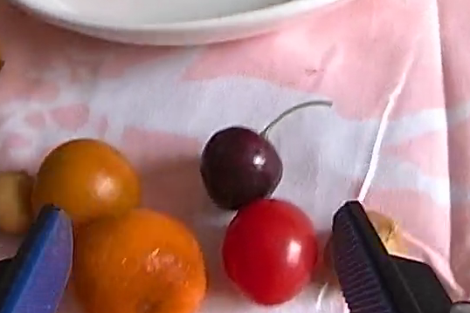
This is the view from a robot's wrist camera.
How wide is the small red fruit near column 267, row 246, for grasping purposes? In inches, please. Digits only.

1.1

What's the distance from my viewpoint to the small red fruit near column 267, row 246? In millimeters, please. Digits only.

148

